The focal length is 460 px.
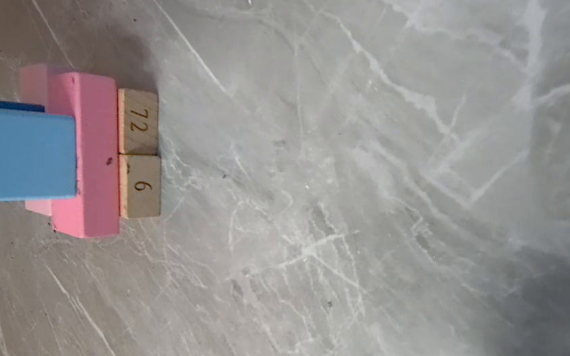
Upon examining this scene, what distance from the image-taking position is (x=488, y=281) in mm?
105

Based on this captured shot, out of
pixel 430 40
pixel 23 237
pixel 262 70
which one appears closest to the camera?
pixel 430 40

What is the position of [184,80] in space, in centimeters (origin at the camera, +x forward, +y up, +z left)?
(20.1, 3.6, 3.7)

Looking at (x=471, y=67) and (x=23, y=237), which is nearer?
(x=471, y=67)

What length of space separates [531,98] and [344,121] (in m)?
0.057

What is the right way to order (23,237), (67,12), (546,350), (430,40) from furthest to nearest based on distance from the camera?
(23,237), (67,12), (430,40), (546,350)

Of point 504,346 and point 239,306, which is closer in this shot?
point 504,346

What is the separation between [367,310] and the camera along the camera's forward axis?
13.4 centimetres

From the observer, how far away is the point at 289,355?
0.159 metres

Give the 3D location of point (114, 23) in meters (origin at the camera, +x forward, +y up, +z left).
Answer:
(0.240, 0.066, 0.074)

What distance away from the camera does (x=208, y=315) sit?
0.193 m

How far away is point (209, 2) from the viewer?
0.616 feet

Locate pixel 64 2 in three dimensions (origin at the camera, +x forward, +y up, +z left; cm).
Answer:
(27.9, 8.5, 11.0)

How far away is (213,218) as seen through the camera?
7.43 inches

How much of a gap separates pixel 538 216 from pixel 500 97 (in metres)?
0.029

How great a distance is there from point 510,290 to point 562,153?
33 mm

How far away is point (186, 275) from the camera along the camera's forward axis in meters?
0.203

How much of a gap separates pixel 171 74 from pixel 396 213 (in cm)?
12.1

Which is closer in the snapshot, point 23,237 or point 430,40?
point 430,40

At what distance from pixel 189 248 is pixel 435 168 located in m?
0.119

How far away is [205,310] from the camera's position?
0.194 metres

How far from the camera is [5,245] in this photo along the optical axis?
0.365 metres

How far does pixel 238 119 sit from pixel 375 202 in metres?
0.067
